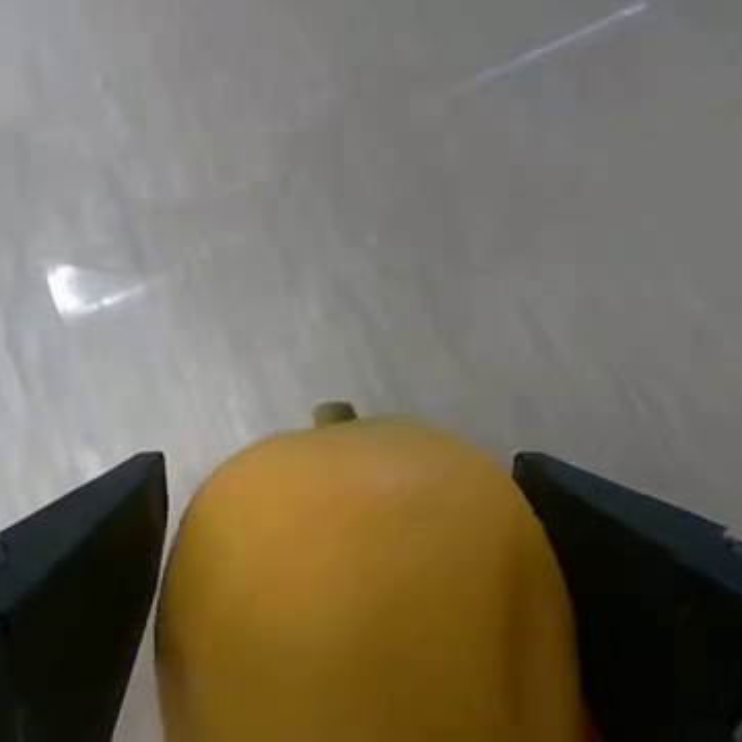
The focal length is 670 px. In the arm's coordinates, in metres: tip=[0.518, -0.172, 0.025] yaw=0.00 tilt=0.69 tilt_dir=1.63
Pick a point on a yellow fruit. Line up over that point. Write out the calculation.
Yellow fruit: at (367, 609)
Where the gripper would land: (345, 494)
Gap right in the picture ≈ 0.001 m
Gap up in the picture ≈ -0.019 m
Picture right, in the arm's axes = (cos(yaw), sin(yaw)) = (cos(0.00), sin(0.00)) = (1.000, 0.000)
Picture up, in the arm's axes = (-sin(yaw), cos(yaw)) = (0.000, 1.000)
Move = gap right * picture right + gap up * picture up = 0.001 * (1.000, 0.000) + (-0.019) * (0.000, 1.000) = (0.001, -0.019) m
Target = tip + move = (0.518, -0.172) + (0.001, -0.019) = (0.519, -0.191) m
Length of the move = sqrt(0.001^2 + (-0.019)^2) = 0.019 m
Lined up before moving (within 0.02 m)? 0.019 < 0.02, so yes
